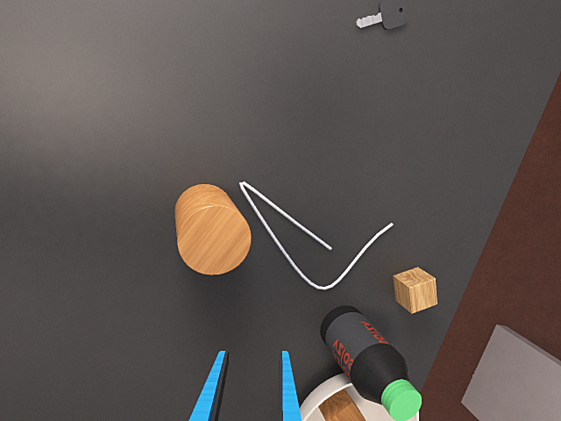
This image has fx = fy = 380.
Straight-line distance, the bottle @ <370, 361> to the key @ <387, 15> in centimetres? About 31.1 centimetres, straight-line.
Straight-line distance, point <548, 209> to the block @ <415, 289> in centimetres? About 162.6 centimetres, straight-line.
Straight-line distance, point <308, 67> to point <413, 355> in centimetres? About 35.6 centimetres, straight-line.
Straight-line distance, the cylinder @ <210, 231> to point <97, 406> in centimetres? About 23.5 centimetres, straight-line.
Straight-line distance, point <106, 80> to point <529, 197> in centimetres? About 176.9 centimetres, straight-line.
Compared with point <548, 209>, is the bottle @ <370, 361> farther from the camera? No
